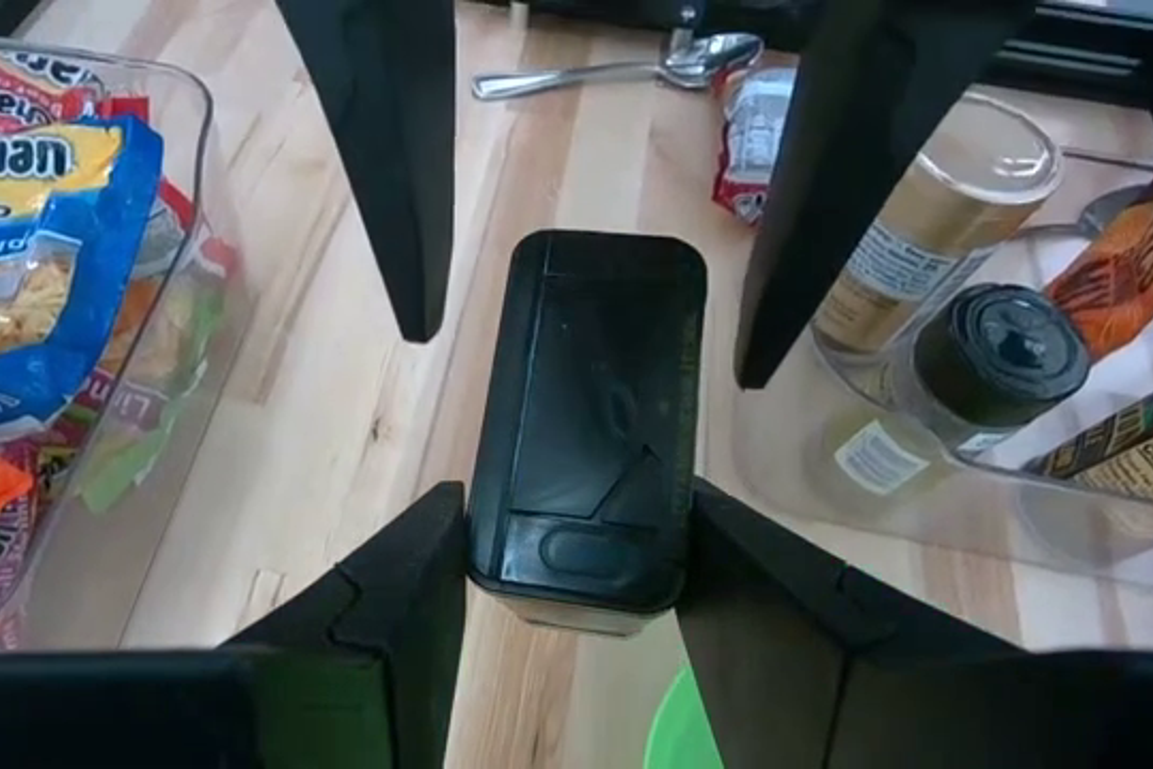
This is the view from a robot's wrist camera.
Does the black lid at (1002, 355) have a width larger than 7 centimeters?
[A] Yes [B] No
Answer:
B
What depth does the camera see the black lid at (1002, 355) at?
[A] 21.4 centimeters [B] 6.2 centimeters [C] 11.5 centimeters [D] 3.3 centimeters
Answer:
A
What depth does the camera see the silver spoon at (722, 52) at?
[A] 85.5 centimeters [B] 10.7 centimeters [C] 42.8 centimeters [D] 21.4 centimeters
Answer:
C
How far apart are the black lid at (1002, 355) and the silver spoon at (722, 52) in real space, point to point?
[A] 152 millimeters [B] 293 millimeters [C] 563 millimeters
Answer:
B
